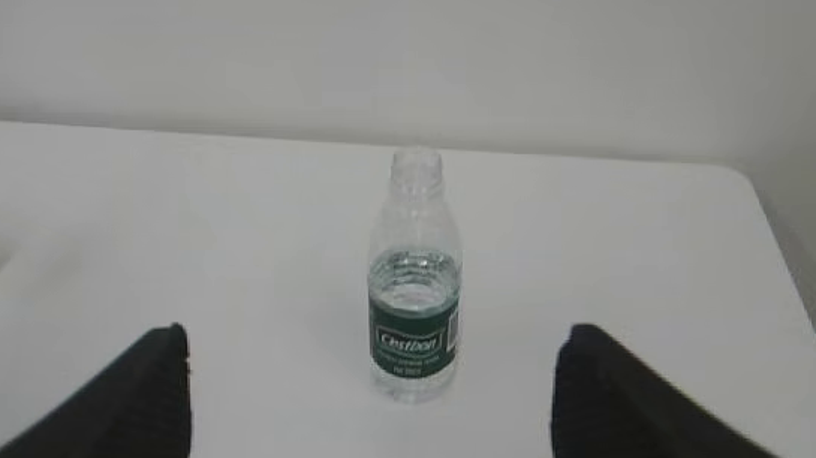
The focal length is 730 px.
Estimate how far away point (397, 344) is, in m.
0.465
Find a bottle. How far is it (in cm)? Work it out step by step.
Pixel: (415, 274)
Edge pixels: (369, 274), (460, 274)
Span in the image = 460 − 369 = 91 px
Real span ≈ 5.6 cm
Distance from the camera = focal length × real span ÷ span in the image = 730 × 5.6 ÷ 91 = 44.9 cm
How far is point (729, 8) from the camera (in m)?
0.640
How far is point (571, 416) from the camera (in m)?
0.110
